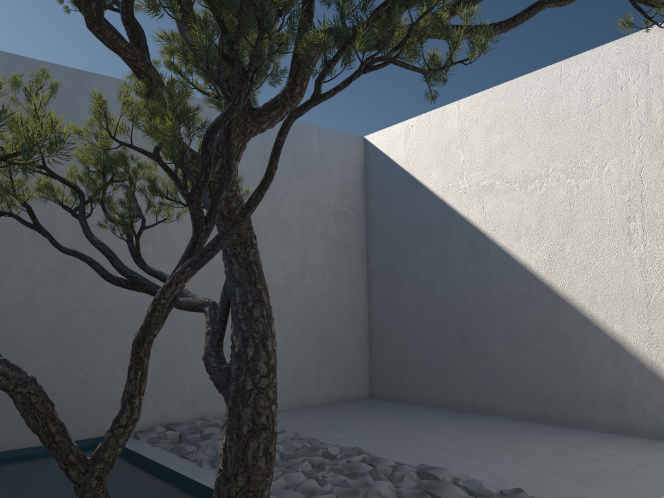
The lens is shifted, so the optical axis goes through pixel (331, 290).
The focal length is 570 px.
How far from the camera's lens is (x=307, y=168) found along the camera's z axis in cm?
561

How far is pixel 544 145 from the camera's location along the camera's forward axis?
4.46 m

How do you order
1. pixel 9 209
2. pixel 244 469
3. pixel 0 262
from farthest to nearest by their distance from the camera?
pixel 0 262
pixel 9 209
pixel 244 469

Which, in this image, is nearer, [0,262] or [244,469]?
[244,469]

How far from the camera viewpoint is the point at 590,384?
13.6ft

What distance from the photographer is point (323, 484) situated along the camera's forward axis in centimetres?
294

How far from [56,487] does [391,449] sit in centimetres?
197

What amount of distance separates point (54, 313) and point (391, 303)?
10.0ft

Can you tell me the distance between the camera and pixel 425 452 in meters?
3.56

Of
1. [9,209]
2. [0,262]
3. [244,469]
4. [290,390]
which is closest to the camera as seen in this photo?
[244,469]

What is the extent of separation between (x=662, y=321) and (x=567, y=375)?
78 cm

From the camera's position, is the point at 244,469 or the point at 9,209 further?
the point at 9,209

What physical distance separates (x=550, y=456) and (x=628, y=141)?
7.27 ft

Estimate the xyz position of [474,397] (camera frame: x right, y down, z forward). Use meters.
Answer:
(1.23, 0.93, 4.95)

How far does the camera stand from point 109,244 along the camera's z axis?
14.4ft

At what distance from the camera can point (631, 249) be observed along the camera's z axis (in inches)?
155

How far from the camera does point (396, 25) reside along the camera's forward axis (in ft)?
3.63

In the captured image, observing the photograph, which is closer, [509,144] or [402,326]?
[509,144]

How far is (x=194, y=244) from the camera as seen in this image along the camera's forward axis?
1281mm

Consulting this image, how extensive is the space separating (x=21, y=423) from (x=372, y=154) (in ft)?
13.2

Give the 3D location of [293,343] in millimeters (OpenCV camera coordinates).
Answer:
(-363, 503, 5402)

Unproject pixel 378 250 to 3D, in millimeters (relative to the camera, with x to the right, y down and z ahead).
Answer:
(477, -411, 5900)

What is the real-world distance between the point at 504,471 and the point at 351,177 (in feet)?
12.0
